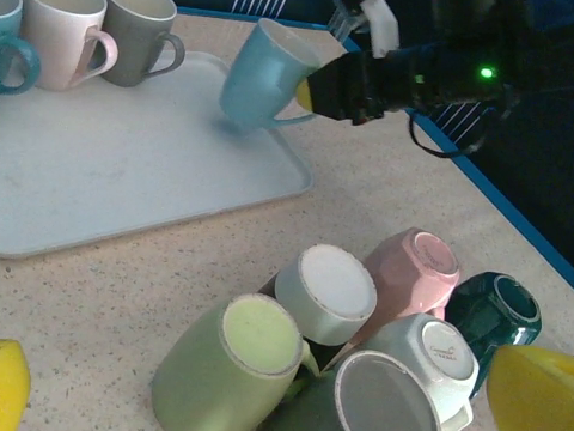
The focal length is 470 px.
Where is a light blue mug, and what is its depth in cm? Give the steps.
Pixel: (275, 60)
Opposite edges: (254, 128), (300, 37)
Span in pixels = sqrt((300 - 254)^2 + (128 - 37)^2) = 102 px
Physical span ≈ 11.1 cm
Depth = focal length * physical span / span in pixels = 470 * 11.1 / 102 = 51.1 cm
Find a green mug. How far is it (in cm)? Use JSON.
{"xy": [493, 310], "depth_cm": 39.6}
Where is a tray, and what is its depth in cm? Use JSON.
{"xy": [52, 170], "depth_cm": 43.1}
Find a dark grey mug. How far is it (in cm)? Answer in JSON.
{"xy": [142, 12], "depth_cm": 53.0}
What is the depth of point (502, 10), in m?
0.354
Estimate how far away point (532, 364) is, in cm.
7.9
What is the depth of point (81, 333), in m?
0.345
